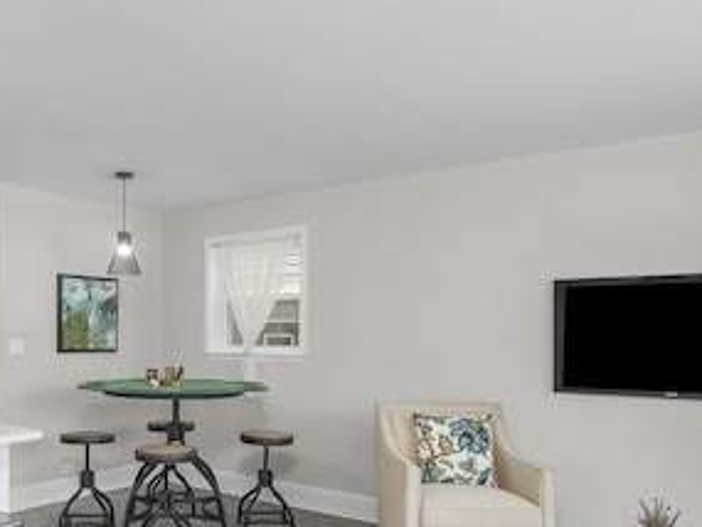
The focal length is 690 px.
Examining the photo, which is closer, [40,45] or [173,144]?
[40,45]

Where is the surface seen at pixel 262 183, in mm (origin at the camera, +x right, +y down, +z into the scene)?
(-668, -572, 5017)

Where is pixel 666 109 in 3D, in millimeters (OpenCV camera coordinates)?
(1465, -722, 3812)

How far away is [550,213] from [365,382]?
1.62 meters

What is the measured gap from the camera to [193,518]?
449 centimetres

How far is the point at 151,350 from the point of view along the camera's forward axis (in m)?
5.85

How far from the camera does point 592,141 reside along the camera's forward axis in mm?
4326

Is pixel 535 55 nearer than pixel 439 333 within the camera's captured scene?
Yes

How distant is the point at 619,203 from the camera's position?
4350mm

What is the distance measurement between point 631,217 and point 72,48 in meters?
3.19

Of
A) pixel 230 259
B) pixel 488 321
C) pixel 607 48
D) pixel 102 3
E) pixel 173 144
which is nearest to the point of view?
pixel 102 3

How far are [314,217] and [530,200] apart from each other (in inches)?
60.5

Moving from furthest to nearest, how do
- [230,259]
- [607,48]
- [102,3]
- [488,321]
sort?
[230,259], [488,321], [607,48], [102,3]

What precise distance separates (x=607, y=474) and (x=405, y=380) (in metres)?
1.29

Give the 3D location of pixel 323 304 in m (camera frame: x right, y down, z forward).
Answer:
(-0.23, 0.31, 5.19)

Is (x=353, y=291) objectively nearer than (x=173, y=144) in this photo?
No

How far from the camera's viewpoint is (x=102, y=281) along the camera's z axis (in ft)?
17.6

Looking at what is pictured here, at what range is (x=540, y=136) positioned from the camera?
13.7 feet

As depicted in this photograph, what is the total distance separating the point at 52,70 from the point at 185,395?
203 centimetres

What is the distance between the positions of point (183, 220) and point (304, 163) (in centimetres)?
181

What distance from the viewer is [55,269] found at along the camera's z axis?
4.99 metres

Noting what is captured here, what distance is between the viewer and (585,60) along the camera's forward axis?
10.2ft

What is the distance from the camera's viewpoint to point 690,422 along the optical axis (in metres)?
4.07
